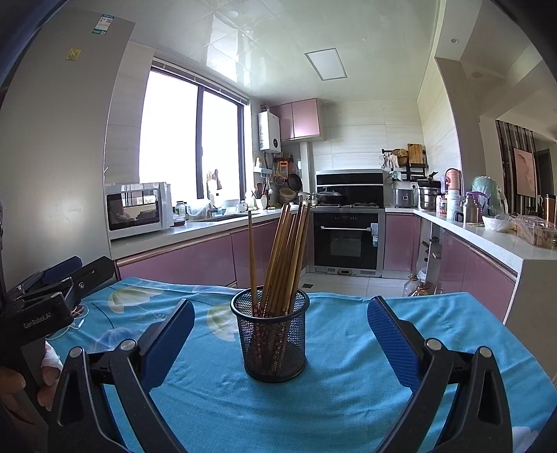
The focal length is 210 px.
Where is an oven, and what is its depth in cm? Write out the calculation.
Pixel: (347, 244)
Edge pixels: (344, 274), (348, 207)
Apparent size = √((348 - 344)² + (274 - 207)²) = 67 px
True size ≈ 78.6 cm
Depth = focal length · true size / apparent size = 210 · 78.6 / 67 = 246.4 cm
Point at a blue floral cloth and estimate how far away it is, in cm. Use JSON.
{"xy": [347, 398], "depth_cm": 18.0}
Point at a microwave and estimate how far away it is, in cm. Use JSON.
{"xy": [136, 208], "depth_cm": 85.8}
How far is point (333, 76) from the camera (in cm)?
180.7
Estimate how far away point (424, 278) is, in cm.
151.8
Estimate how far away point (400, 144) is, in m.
2.31
